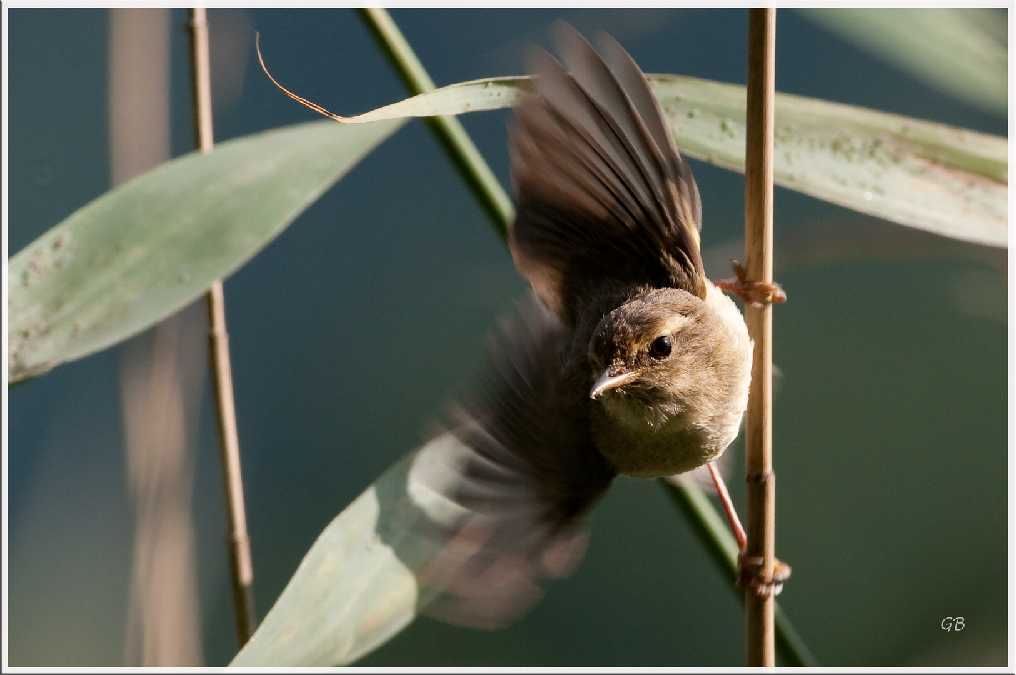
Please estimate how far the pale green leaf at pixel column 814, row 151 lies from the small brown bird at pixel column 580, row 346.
Approximately 2.5 inches.
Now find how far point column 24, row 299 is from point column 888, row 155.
Approximately 7.0 inches.
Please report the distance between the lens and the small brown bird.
Approximately 10.3 inches.
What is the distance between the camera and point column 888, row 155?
Approximately 9.8 inches.
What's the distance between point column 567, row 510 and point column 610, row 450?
Approximately 0.6 inches.
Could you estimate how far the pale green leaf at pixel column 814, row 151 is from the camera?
Approximately 9.9 inches.
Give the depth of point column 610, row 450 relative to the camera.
Approximately 10.3 inches.
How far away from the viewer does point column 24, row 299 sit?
Approximately 9.9 inches.
